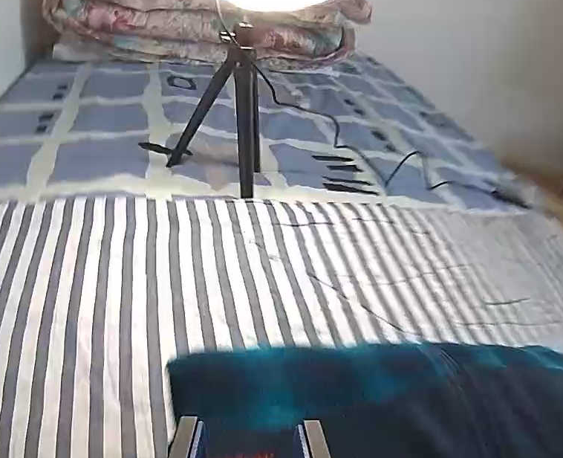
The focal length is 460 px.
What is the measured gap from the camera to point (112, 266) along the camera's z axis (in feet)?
1.244

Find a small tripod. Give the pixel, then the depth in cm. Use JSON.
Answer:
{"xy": [246, 108], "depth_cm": 49.8}

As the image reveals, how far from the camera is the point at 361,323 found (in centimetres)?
40.0

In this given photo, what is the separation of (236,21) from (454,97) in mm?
1529

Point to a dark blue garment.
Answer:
(469,442)

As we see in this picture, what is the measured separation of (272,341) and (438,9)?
1.595 metres

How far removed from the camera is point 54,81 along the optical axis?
76.8 cm

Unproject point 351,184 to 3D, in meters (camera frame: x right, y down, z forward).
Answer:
(0.096, -0.063, 0.628)

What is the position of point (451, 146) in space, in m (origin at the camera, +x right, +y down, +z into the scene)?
(0.352, -0.183, 0.904)

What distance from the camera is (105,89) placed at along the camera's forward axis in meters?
0.758

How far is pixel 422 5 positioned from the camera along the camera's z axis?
4.911 feet

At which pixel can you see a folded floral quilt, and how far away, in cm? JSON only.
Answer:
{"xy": [127, 4], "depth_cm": 87.2}

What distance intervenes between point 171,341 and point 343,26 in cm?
94.3

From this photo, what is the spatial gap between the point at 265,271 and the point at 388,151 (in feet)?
1.432

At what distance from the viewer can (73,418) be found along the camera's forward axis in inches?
10.09

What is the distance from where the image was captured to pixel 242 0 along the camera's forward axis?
432 mm

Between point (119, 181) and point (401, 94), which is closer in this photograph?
point (119, 181)

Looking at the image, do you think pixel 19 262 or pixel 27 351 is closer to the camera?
pixel 27 351

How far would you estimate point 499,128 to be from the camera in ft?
6.138

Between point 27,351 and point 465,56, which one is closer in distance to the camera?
point 27,351
